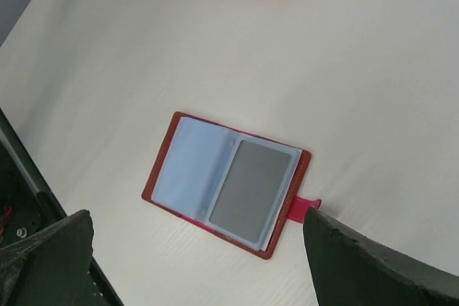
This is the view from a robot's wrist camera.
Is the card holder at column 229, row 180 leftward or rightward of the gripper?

I'd say right.

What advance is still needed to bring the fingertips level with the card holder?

Close to 13.4 cm.

